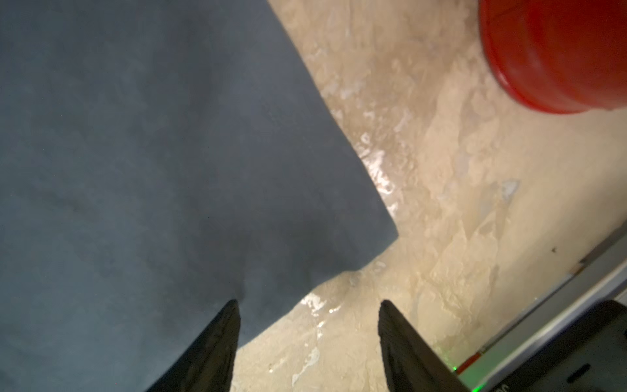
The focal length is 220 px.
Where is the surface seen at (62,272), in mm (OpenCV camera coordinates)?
(-108, 32, 96)

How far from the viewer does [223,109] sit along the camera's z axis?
0.09 metres

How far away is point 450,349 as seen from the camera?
0.13m

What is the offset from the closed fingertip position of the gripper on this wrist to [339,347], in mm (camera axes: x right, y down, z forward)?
(17, 27, 24)

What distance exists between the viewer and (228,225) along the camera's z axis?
98 mm

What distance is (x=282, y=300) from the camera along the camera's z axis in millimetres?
109

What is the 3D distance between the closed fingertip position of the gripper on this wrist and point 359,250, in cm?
3.7

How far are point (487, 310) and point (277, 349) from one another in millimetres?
117

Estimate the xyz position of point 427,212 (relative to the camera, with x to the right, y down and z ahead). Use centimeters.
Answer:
(5.6, 0.9, 10.5)

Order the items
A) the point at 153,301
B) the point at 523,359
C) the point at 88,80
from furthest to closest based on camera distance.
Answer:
the point at 523,359, the point at 153,301, the point at 88,80

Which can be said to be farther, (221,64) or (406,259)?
(406,259)

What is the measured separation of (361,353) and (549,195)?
122 millimetres

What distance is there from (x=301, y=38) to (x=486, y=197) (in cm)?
10.7

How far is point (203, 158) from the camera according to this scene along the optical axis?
0.297 feet

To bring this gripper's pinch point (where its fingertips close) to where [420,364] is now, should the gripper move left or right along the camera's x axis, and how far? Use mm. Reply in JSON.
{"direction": "right", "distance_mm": 33}

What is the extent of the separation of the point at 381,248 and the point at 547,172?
0.09 meters

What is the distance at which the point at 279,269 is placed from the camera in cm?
10.5

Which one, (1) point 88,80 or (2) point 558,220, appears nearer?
(1) point 88,80

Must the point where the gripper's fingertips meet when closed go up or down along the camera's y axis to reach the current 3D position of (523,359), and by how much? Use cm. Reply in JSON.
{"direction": "down", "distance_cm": 4.2}

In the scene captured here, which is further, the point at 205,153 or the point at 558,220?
the point at 558,220

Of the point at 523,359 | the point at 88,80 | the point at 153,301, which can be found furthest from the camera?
the point at 523,359

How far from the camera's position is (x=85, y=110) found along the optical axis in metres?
0.08

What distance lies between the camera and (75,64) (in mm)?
80

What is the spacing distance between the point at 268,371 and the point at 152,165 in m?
0.11

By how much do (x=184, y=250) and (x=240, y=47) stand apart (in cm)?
8.2

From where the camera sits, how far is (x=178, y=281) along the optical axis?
102 mm

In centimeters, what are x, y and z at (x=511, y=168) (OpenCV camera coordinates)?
(9.5, -1.1, 10.4)
